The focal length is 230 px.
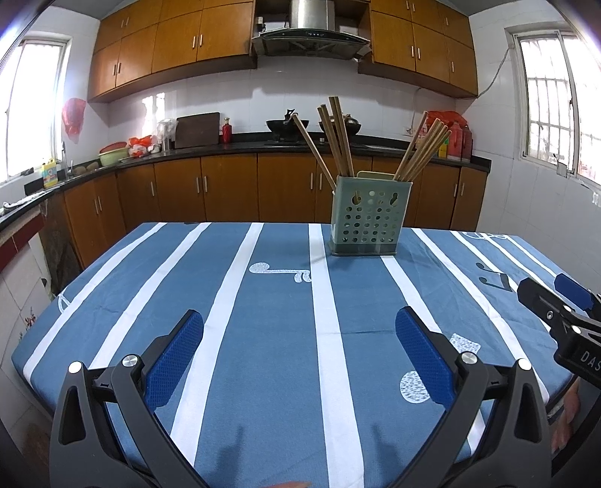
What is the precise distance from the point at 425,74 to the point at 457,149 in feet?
2.364

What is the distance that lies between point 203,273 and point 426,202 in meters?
1.733

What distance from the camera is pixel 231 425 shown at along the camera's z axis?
145 mm

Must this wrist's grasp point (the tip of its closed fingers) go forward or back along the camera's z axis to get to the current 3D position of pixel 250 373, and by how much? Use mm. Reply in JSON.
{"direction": "forward", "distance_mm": 68}

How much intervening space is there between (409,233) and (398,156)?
116.3 centimetres

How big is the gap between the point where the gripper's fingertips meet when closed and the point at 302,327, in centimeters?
14.5

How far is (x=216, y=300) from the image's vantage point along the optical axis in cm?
29.7

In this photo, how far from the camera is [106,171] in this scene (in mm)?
1194

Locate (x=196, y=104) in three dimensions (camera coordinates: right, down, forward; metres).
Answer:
(-0.929, -1.255, 1.665)

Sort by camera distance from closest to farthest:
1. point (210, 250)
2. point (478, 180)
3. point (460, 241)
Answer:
1. point (210, 250)
2. point (460, 241)
3. point (478, 180)

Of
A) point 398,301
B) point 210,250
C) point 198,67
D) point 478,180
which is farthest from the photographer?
point 478,180

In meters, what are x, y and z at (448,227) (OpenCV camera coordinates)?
(1.286, -0.140, 1.706)

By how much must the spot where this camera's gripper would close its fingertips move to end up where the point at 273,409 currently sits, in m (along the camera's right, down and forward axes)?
(-0.023, 0.111, 0.034)

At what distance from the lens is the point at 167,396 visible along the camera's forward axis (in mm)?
63

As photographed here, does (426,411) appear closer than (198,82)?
Yes

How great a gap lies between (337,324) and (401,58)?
200.3 cm

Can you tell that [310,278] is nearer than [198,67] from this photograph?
Yes

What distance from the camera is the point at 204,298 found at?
296 mm

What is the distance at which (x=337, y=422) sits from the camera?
0.153 meters

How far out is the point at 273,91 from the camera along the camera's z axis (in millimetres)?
1681

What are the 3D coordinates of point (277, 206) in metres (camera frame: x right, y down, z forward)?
(-0.151, -0.255, 1.554)

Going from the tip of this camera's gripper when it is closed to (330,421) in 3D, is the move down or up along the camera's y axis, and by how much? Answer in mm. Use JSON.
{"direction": "down", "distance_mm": 117}

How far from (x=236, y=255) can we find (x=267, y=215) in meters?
1.198

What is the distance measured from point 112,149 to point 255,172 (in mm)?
1478

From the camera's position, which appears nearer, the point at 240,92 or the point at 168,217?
the point at 168,217

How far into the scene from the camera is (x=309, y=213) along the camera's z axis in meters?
1.594

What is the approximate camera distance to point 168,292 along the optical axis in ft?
0.979
